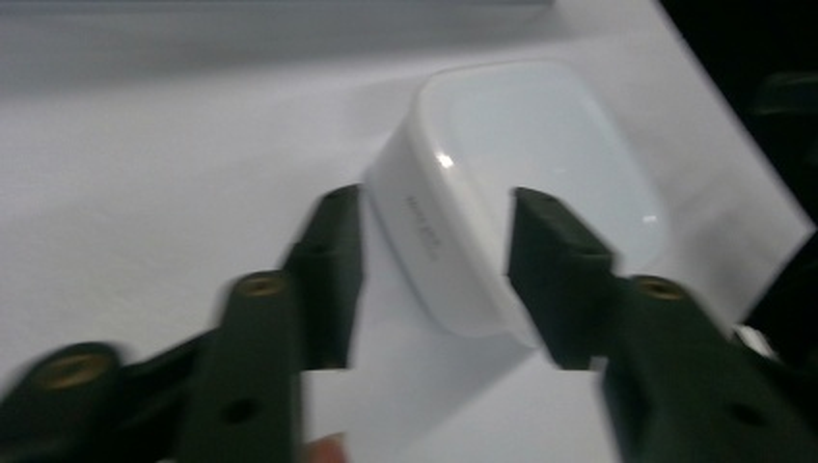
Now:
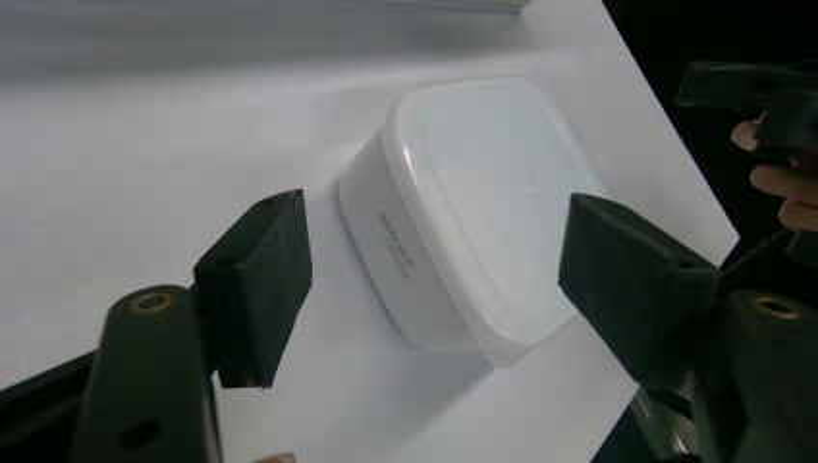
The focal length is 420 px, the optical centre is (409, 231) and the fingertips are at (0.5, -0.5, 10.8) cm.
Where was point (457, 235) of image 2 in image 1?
[483, 217]
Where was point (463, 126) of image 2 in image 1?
[490, 112]
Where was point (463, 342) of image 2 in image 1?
[492, 325]
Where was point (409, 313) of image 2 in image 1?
[440, 296]
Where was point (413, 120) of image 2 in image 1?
[438, 108]
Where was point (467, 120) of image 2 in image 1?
[494, 105]
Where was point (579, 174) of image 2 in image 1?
[613, 154]
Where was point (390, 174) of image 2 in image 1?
[417, 163]
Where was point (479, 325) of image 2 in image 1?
[507, 305]
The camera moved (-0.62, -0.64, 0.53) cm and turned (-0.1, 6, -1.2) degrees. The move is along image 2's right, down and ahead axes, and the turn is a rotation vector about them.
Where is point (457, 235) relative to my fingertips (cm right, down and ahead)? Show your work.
Match in image 1: (483, 217)
Lens distortion: small
Corrected for the turn = (483, 217) rotated by (0.1, -6, 1.2) degrees = (439, 218)
Shift in x = 439 - 457 = -18 px
Pixels from centre = 439 - 409 = 30 px
Depth = (focal length · move right - pixels from centre · move ahead) / shift = (420 · (-0.62) - 30 · 0.53) / (-18) = (-260.4 - 15.9) / (-18) = -276.3 / (-18) = 15.4 cm
Right of the camera = (x - centre x) · depth / focal length = (457 - 409) · 15.4 / 420 = 1.8 cm
Down from the camera = (y - centre y) · depth / focal length = (235 - 231) · 15.4 / 420 = 0.1 cm
Offset = (right, down, depth) - fingertips = (1.8, 0.1, 15.4) - (0.5, -0.5, 10.8) = (1.3, 0.6, 4.6) cm
Between the fingers? no
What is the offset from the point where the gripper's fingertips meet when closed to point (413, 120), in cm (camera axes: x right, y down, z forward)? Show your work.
Match in image 1: (438, 108)
Lens distortion: small
Corrected for the turn = (438, 108) rotated by (0.1, -6, 1.2) degrees = (397, 108)
Shift in x = 397 - 413 = -16 px
Pixels from centre = 397 - 409 = -12 px
Depth = (focal length · move right - pixels from centre · move ahead) / shift = (420 · (-0.62) - (-12) · 0.53) / (-16) = (-260.4 - (-6.36)) / (-16) = -254.04 / (-16) = 15.9 cm
Right of the camera = (x - centre x) · depth / focal length = (413 - 409) · 15.9 / 420 = 0.2 cm
Down from the camera = (y - centre y) · depth / focal length = (120 - 231) · 15.9 / 420 = -4.2 cm
Offset = (right, down, depth) - fingertips = (0.2, -4.2, 15.9) - (0.5, -0.5, 10.8) = (-0.3, -3.7, 5.1) cm
Between the fingers? no
